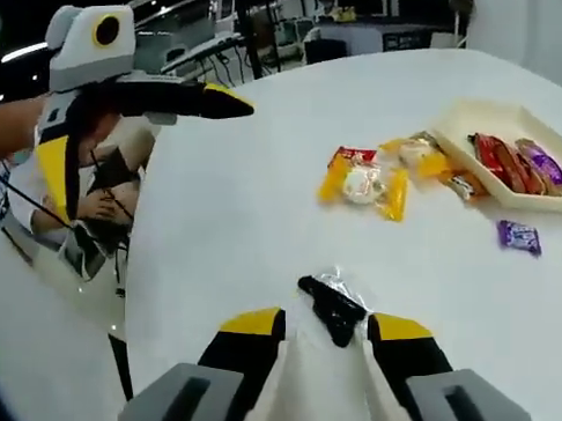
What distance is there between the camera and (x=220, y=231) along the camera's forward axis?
22.5 cm

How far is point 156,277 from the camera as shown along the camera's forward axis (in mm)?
207

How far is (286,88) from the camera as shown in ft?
1.542

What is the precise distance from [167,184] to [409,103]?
383 millimetres

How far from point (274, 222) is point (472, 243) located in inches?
6.61

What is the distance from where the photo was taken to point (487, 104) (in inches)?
8.83

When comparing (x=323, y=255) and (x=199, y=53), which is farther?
(x=199, y=53)

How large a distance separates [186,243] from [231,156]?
0.138m

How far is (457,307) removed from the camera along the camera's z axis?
0.120 metres

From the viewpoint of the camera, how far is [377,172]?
199 millimetres

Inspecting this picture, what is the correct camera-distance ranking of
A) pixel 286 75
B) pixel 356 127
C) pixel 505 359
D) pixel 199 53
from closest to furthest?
1. pixel 505 359
2. pixel 356 127
3. pixel 286 75
4. pixel 199 53

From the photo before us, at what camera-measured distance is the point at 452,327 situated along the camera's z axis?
4.42 inches

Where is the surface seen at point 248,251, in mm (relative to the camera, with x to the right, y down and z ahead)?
(-28, 34, 201)

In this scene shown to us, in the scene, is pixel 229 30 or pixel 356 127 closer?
pixel 356 127

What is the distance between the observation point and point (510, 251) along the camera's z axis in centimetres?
12.6

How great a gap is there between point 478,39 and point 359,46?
1.258 meters

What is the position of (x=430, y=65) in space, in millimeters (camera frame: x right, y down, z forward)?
(374, -383, 465)

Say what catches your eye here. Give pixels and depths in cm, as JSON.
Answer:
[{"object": "small dark-wrapped candy", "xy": [335, 308], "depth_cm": 14.4}]
